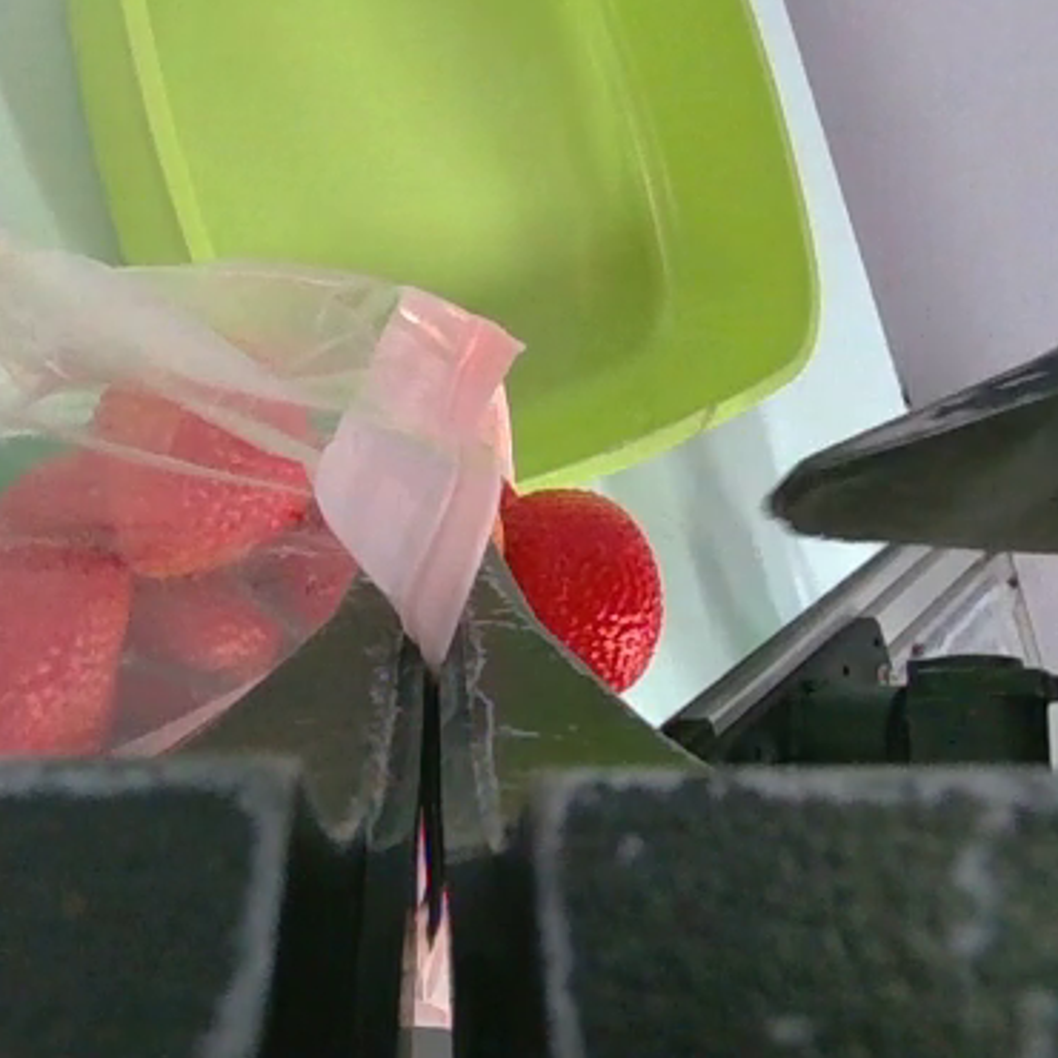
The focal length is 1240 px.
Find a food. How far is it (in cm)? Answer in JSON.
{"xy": [573, 541], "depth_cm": 22.8}
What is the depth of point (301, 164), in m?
0.494
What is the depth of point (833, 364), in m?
0.764
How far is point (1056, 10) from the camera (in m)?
0.763
